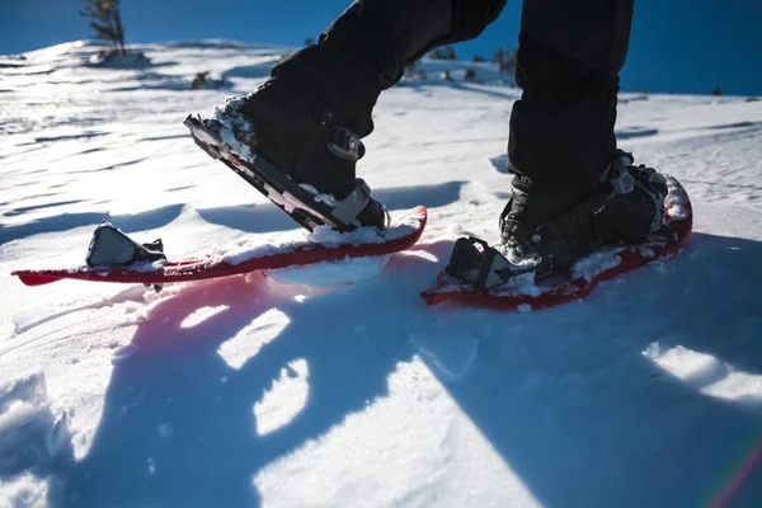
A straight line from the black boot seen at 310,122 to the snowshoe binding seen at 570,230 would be 0.41 metres long.
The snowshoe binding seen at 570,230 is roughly 0.14 metres across.
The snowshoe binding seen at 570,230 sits 0.81 metres from the camera.
